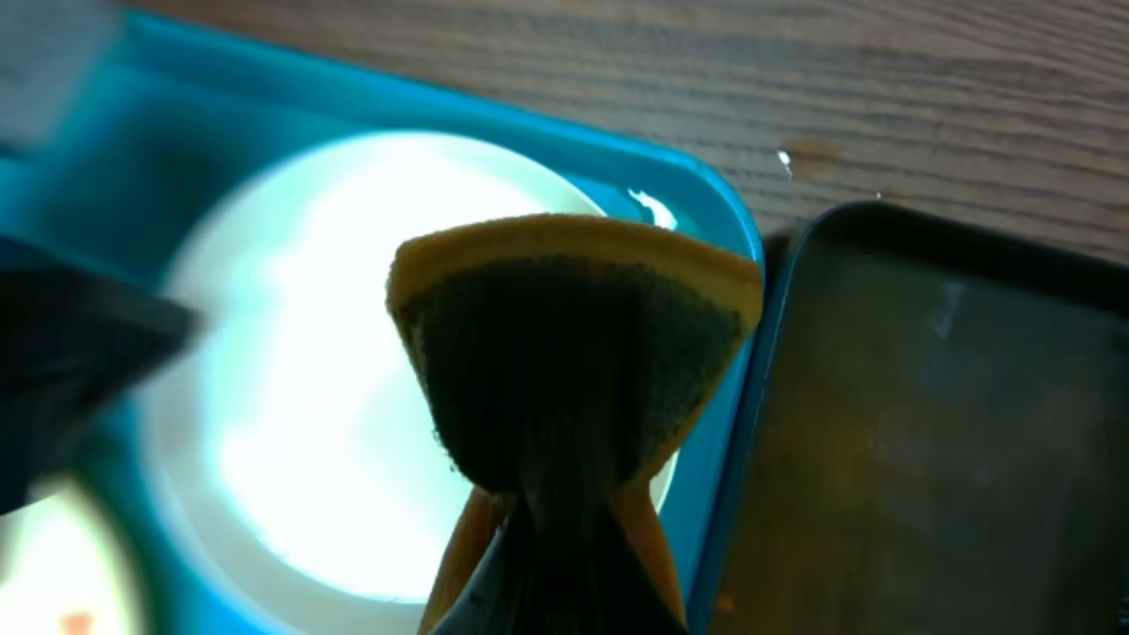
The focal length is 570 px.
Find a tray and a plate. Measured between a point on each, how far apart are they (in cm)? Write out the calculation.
Tray: pixel (205, 104), depth ≈ 20.4 cm
Plate: pixel (311, 491), depth ≈ 20.9 cm
Offset in the image plane ≈ 14.5 cm
Depth offset = 20.9 - 20.4 = 0.5 cm
Distance = √(offset in the image plane² + depth offset²) = √(14.5² + 0.5²) = 14.5 cm
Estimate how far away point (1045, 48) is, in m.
0.220
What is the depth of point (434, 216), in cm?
20.9
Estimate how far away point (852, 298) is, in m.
0.217
